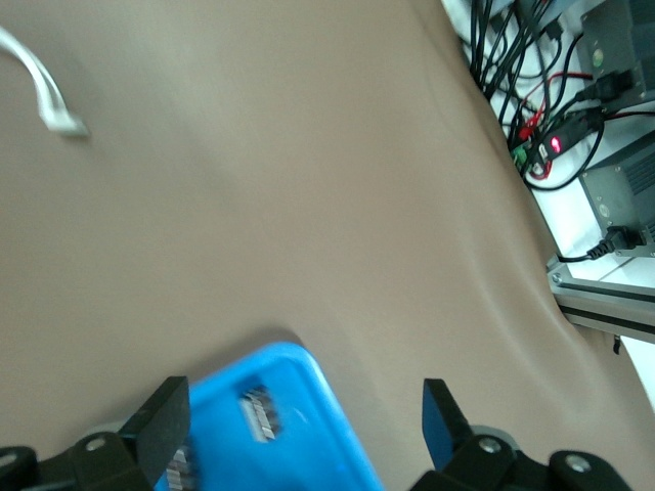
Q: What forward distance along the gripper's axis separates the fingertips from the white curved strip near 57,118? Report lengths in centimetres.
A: 20.8
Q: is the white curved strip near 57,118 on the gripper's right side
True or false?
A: false
